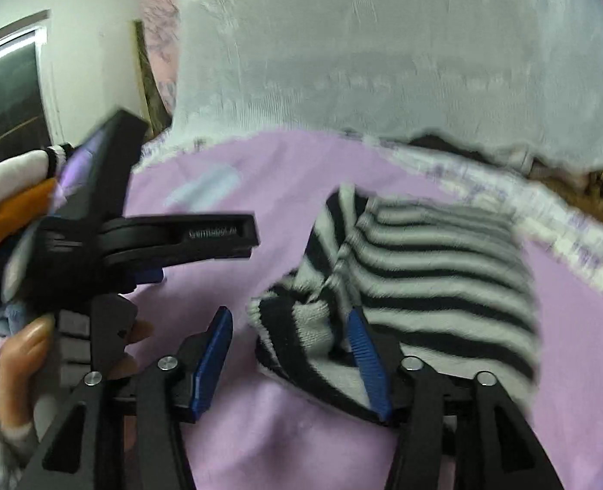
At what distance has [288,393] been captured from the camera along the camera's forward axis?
0.159 m

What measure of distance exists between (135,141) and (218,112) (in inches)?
31.02

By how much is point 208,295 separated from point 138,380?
17.5 cm

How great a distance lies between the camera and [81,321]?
0.096 m

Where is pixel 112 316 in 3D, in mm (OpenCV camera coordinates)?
(-104, 40, 115)

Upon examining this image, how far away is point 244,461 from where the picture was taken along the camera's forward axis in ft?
0.390

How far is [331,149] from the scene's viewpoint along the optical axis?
50.6 cm

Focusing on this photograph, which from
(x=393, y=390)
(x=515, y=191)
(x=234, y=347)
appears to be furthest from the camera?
(x=515, y=191)

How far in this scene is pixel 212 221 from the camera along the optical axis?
136 mm

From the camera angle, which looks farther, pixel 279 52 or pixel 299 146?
pixel 279 52

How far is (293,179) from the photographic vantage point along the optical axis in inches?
16.46

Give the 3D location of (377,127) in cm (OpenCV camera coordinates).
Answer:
(19.4, -29.6, 60.4)

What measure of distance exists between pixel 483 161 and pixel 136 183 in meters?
0.796

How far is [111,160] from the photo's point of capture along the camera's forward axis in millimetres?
112

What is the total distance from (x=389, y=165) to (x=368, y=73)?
28.7cm

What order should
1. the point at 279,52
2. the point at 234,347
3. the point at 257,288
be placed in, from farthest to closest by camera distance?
the point at 279,52
the point at 257,288
the point at 234,347

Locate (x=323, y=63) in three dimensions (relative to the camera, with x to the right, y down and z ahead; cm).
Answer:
(6.3, -47.0, 57.2)

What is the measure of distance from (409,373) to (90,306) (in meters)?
0.147

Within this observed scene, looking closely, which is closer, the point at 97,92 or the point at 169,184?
the point at 169,184

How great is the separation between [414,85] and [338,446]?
2.137ft

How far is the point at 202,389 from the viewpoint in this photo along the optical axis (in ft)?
0.236

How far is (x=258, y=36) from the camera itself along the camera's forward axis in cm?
59.8

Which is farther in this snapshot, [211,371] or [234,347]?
[234,347]
